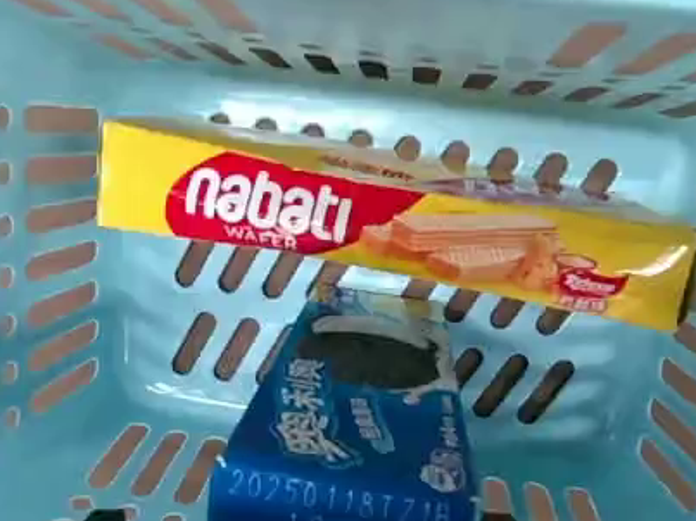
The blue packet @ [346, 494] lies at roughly fifteen centimetres from the camera.
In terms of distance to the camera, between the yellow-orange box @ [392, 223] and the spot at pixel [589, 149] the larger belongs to the spot at pixel [589, 149].
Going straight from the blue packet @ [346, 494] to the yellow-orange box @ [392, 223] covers nine centimetres.
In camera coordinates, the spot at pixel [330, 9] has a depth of seventeen centimetres.
